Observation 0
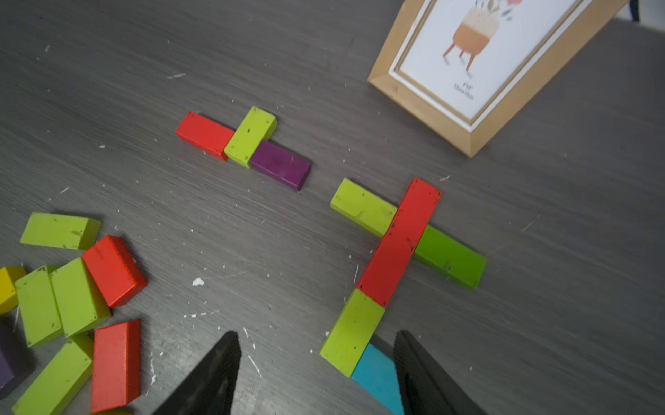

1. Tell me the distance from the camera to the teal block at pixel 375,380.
18.7 cm.
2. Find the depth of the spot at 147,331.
21.2 cm.
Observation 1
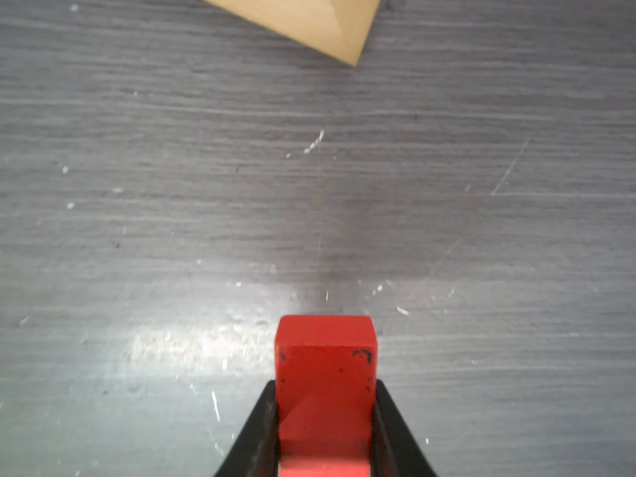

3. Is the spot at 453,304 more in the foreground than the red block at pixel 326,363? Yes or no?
No.
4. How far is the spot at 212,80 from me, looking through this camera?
11.3 cm.
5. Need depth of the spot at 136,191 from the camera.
12.2 cm.
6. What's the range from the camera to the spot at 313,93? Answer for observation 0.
28.3 cm.
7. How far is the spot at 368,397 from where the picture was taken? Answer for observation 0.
19.4 cm.
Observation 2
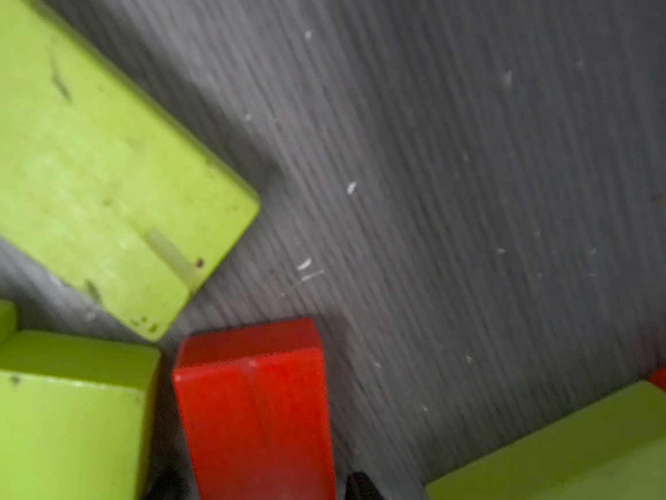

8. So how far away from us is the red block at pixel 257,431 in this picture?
7.2 cm.
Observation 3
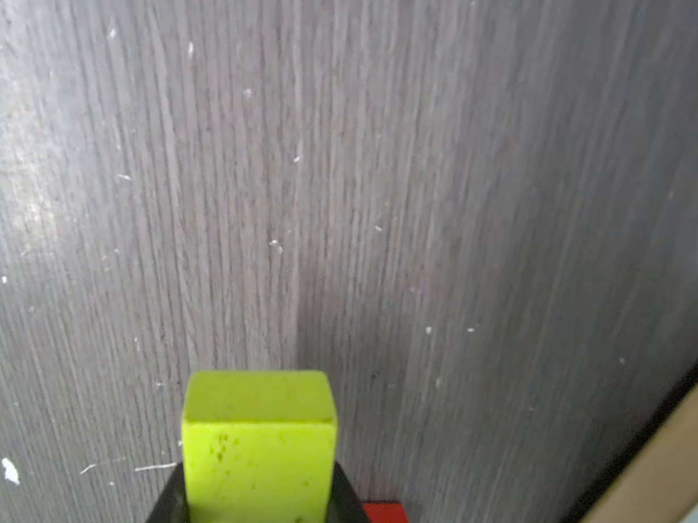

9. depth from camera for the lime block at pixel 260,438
6.9 cm.
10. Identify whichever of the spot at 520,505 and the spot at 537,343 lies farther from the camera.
The spot at 520,505.
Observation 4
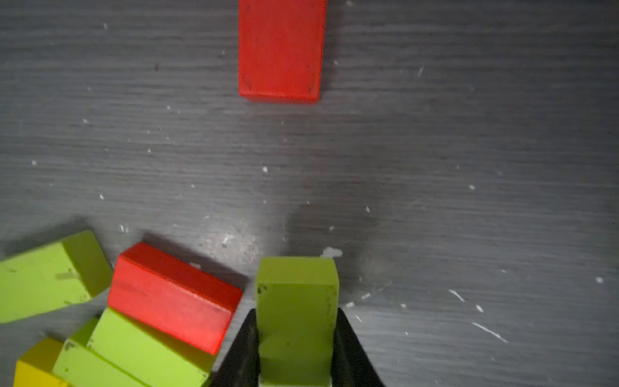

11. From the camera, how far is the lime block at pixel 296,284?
7.4 cm.
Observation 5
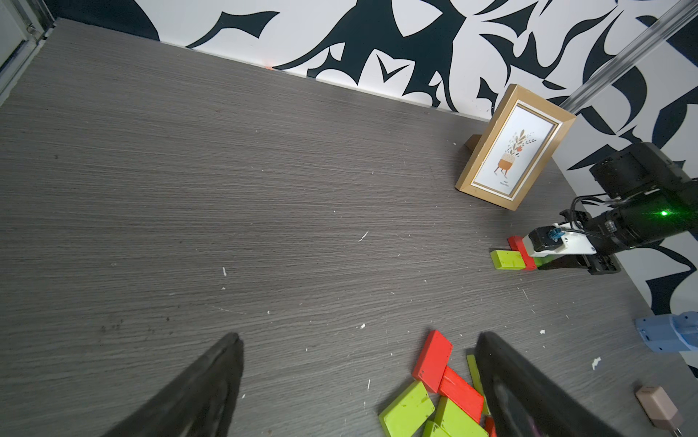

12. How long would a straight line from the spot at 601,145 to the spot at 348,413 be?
89.6 cm.
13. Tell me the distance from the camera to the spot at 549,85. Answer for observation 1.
11.5 cm.
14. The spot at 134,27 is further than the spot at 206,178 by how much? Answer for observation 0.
7.1 cm.
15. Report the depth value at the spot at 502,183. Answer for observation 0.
23.9 cm.
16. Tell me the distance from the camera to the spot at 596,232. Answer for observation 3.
14.0 cm.
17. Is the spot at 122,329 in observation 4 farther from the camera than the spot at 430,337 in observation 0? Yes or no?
No.
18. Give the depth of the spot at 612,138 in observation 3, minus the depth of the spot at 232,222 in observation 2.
7.0 cm.
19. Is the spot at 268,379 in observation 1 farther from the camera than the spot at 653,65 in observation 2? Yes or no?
Yes.
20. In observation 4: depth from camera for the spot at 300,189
9.6 cm.
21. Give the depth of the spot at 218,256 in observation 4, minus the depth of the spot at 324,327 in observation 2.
2.6 cm.
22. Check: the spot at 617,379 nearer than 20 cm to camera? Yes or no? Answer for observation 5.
No.
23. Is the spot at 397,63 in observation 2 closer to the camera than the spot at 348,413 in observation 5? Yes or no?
Yes.
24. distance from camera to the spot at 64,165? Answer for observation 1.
11.9 cm.
